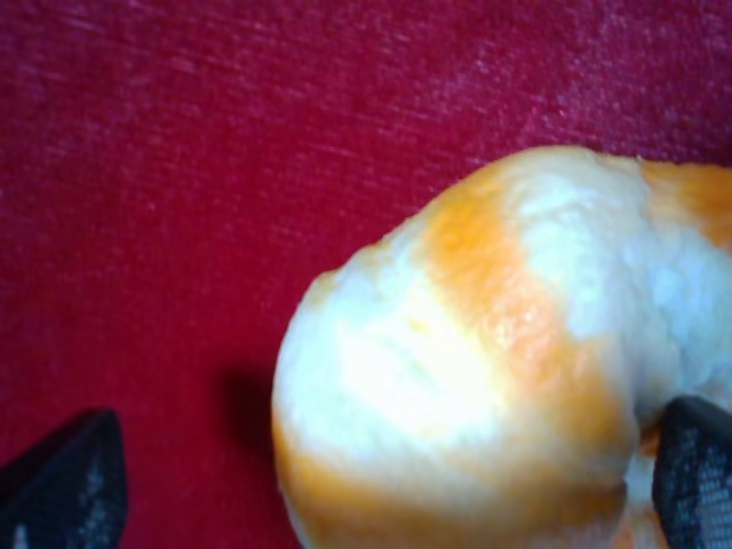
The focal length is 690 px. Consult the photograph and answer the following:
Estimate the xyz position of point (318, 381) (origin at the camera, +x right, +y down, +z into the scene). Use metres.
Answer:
(-0.008, 0.016, 0.105)

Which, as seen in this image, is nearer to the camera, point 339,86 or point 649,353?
point 649,353

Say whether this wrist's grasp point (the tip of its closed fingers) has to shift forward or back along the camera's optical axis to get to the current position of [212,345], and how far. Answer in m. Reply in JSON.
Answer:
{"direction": "forward", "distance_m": 0.026}

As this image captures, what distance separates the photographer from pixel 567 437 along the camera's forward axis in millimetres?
97

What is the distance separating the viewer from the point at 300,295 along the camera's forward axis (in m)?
0.140

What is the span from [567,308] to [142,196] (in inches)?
3.18

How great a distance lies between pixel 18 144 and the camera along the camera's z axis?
128mm

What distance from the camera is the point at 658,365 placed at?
0.104m

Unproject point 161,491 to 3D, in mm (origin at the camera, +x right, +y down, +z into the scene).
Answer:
(-48, 51, 165)

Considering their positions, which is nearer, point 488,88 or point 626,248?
point 626,248

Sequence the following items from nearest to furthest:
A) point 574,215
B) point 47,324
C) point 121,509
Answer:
point 574,215
point 121,509
point 47,324

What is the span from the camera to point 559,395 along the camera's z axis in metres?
0.097

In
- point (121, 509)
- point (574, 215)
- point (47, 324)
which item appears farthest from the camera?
point (47, 324)

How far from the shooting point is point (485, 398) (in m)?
0.097

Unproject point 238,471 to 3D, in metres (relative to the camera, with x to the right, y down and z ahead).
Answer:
(-0.030, 0.045, 0.161)

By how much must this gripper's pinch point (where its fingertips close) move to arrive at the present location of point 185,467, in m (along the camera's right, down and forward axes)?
(-0.044, 0.014, 0.041)

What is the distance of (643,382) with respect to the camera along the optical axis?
103mm

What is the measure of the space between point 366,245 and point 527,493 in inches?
2.19

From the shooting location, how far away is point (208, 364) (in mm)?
148

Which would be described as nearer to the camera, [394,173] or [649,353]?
[649,353]

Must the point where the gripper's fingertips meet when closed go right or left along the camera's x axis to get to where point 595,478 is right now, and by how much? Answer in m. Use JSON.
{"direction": "right", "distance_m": 0.030}

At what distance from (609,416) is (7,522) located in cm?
7.9

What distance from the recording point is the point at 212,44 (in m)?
0.120

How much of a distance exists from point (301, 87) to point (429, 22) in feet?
0.080

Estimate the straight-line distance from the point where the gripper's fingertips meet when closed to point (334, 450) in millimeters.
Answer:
20

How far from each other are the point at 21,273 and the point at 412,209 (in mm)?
79
